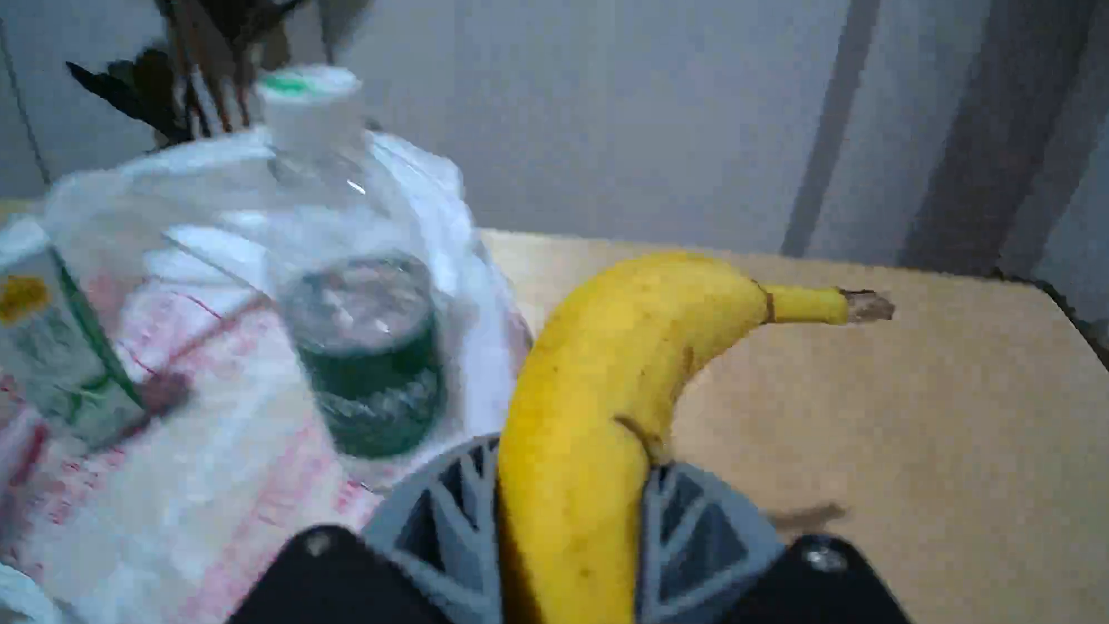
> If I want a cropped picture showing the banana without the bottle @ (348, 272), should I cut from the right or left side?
left
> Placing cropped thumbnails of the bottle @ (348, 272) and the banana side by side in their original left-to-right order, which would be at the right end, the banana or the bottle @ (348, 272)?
the banana
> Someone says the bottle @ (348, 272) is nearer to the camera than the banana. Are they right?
no
